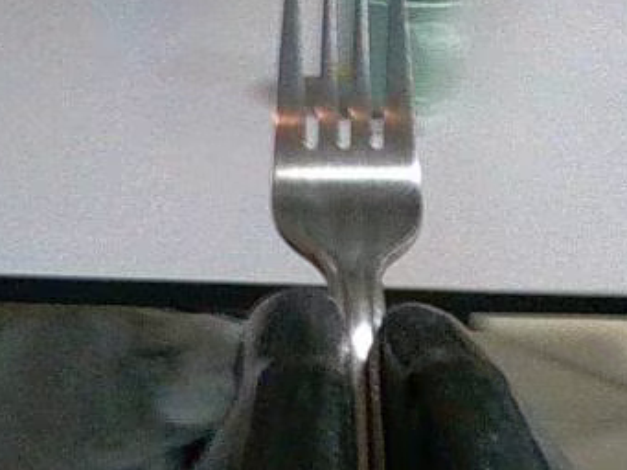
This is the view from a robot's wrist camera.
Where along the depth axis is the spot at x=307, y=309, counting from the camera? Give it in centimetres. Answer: 8.9 cm.
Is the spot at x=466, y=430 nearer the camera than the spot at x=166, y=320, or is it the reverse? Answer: The spot at x=466, y=430.
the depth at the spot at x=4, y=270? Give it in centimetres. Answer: 29.6 cm.
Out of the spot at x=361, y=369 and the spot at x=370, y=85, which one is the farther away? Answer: The spot at x=370, y=85.
